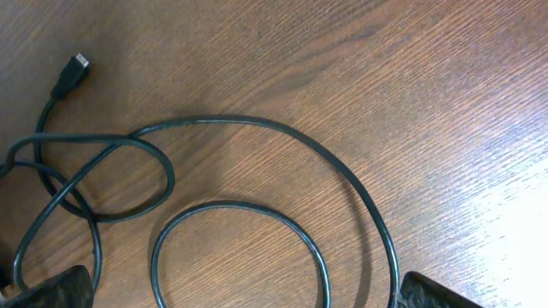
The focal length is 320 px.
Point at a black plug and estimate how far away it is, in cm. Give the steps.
Position in the image: (73, 72)
Edges: (55, 99), (84, 58)
Apparent span = √((84 - 55)² + (99 - 58)²) = 50 px
True span ≈ 4.3 cm
Depth = focal length × true span / apparent span = 320 × 4.3 / 50 = 27.5 cm
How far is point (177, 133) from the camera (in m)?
0.248
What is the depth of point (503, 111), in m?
0.193
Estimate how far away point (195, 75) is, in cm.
24.0
